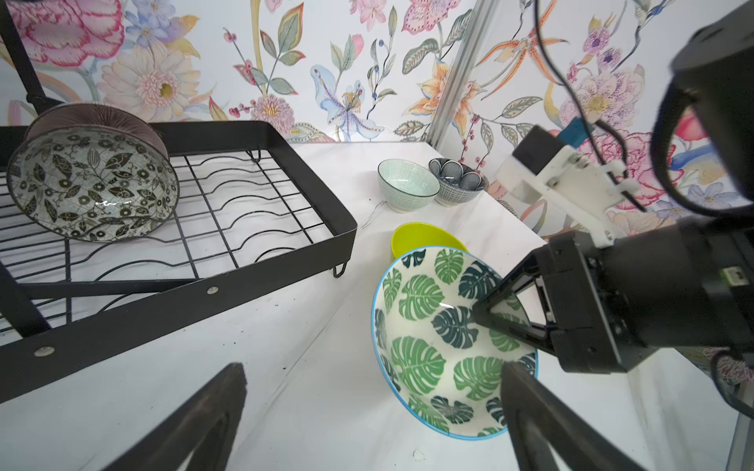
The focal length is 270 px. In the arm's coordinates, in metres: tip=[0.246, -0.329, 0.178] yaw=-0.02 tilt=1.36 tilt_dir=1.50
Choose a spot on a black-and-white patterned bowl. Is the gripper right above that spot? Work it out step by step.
Black-and-white patterned bowl: pixel (93, 188)
Going straight down, the gripper lands: below the image
Error right in the image ≈ -0.282 m
Error up in the image ≈ 0.214 m
Image right, in the arm's axes = (cos(yaw), sin(yaw)) = (cos(-0.02), sin(-0.02)) = (1.000, -0.020)
Image up, in the arm's axes = (-sin(yaw), cos(yaw)) = (0.020, 1.000)
Move = error right · image right + error up · image up = -0.282 · (1.000, -0.020) + 0.214 · (0.020, 1.000) = (-0.278, 0.220) m
New position = tip + move = (0.246, -0.329) + (-0.278, 0.220) = (-0.032, -0.109) m
Length of the move = √((-0.278)² + 0.220²) = 0.355 m
Lined up (within 0.02 m)? 0.355 ≥ 0.02, so no
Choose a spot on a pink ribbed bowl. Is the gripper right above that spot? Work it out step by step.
Pink ribbed bowl: pixel (93, 117)
Going straight down, the gripper lands: below the image
Error right in the image ≈ -0.269 m
Error up in the image ≈ 0.231 m
Image right, in the arm's axes = (cos(yaw), sin(yaw)) = (cos(-0.02), sin(-0.02)) = (1.000, -0.020)
Image up, in the arm's axes = (-sin(yaw), cos(yaw)) = (0.020, 1.000)
Move = error right · image right + error up · image up = -0.269 · (1.000, -0.020) + 0.231 · (0.020, 1.000) = (-0.264, 0.236) m
New position = tip + move = (0.246, -0.329) + (-0.264, 0.236) = (-0.018, -0.093) m
Length of the move = √((-0.264)² + 0.236²) = 0.354 m
Lined up (within 0.02 m)? 0.354 ≥ 0.02, so no
